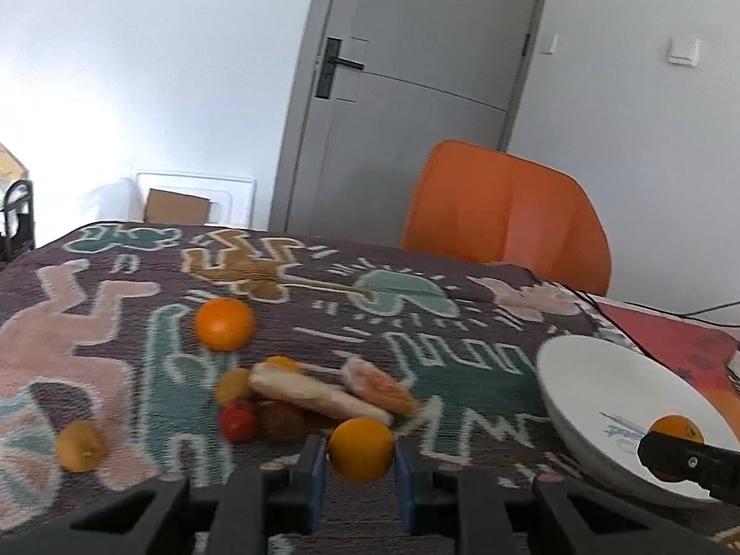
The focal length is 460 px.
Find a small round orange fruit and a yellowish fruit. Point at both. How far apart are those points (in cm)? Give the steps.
Small round orange fruit: at (360, 444), depth ≈ 13.4 cm
Yellowish fruit: at (80, 444), depth ≈ 19.4 cm
Gap across the image ≈ 14.1 cm
Depth gap = 19.4 − 13.4 = 6.0 cm
Straight-line distance = √(gap across the image² + depth gap²) = √(14.1² + 6.0²) = 15.3 cm
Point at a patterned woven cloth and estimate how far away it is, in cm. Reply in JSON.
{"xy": [84, 330], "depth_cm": 30.0}
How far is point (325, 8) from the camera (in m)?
1.335
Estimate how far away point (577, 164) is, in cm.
131.5
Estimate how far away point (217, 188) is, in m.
1.594
